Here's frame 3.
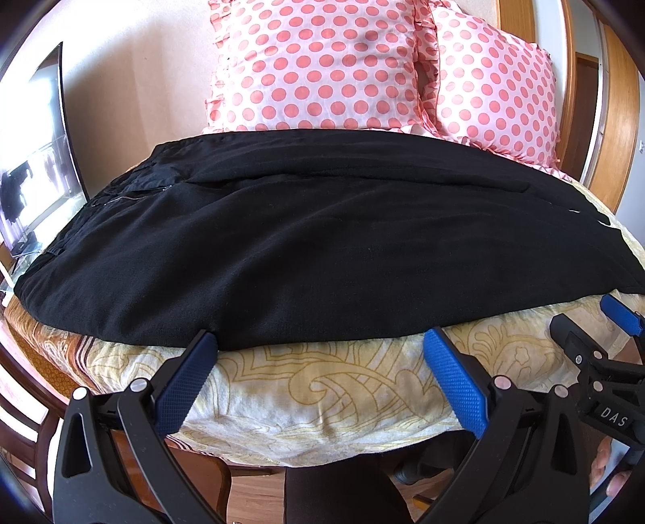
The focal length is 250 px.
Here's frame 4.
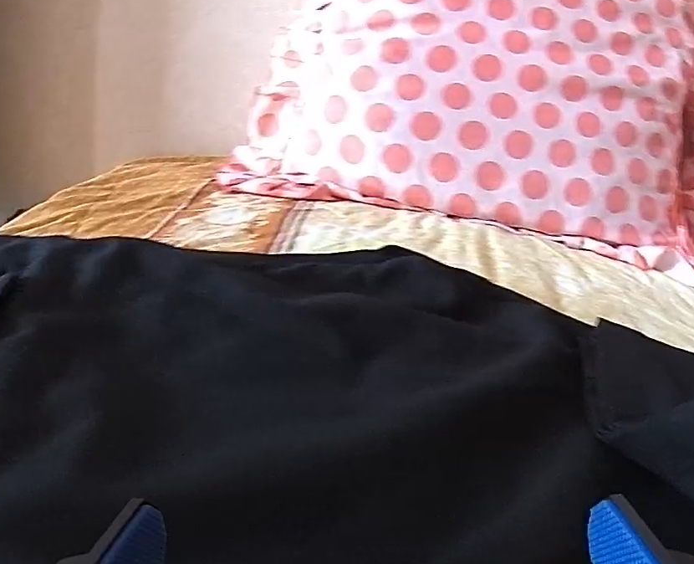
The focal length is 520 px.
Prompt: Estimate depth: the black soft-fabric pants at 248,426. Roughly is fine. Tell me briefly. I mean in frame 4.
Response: Close to 0.18 m.

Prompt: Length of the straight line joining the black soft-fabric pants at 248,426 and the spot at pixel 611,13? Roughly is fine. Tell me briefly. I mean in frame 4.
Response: Somewhere around 0.55 m.

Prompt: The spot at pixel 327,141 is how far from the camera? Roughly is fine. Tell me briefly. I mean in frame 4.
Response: Close to 0.51 m.

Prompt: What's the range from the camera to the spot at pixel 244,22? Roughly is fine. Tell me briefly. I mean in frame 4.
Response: It's roughly 0.59 m from the lens.

